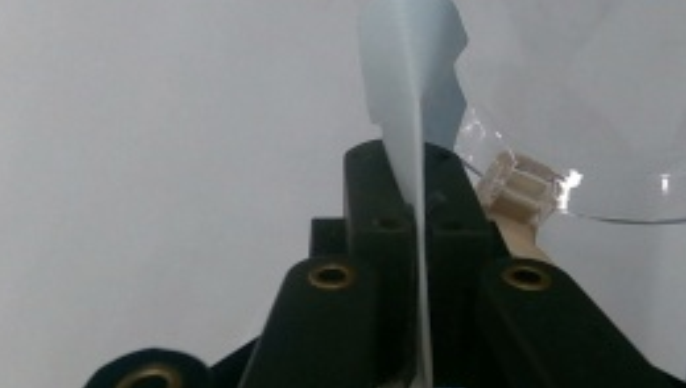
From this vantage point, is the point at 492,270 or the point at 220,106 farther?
the point at 220,106

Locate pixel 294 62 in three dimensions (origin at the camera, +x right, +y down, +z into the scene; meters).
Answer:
(-0.024, -0.065, 0.287)

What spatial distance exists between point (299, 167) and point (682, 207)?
0.17 meters

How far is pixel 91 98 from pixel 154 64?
35mm

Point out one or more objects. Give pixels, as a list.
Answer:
- clear round dish [655,72]

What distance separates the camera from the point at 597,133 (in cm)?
13.3

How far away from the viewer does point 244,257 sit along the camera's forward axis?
0.26 metres

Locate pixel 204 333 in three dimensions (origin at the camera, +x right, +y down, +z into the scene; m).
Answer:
(-0.060, 0.061, 0.249)

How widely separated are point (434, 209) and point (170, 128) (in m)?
0.21

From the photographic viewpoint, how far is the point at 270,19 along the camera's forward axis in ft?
0.96

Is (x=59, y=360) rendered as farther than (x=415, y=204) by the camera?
Yes

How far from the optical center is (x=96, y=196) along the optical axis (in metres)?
0.27

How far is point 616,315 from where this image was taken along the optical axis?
247 mm

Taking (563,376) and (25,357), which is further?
(25,357)

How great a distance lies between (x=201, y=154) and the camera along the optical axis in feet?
0.90

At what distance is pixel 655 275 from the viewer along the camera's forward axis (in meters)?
0.25

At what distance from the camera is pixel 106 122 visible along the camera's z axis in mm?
280

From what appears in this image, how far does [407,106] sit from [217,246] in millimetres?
175
